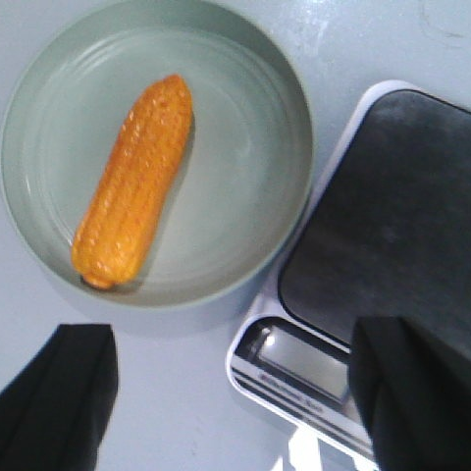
Operator: will need to grip the whole corn at (134, 182), how wide is it
Use cm. Format: JSON
Robot: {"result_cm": 4.0}
Operator: For the plate at (244, 168) and the scale at (421, 216), whose distance to the camera is larger? Format: JSON
Robot: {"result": "plate"}
Operator: Camera-to-whole corn at (134, 182) range in cm? Format: JSON
Robot: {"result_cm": 27.8}
